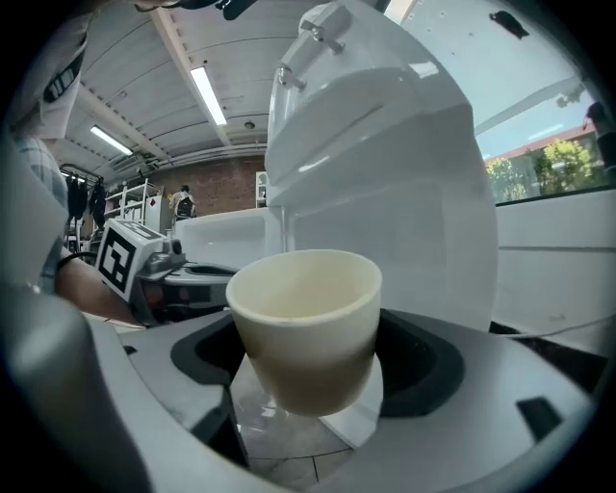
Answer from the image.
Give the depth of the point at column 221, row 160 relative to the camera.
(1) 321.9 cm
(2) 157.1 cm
1
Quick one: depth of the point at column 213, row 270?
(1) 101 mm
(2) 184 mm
2
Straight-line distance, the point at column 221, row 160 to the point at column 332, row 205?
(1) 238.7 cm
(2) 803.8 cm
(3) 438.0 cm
3
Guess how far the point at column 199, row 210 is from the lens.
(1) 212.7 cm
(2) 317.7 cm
2
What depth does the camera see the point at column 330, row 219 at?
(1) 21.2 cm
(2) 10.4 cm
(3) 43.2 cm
1
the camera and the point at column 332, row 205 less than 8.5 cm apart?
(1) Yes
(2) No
2
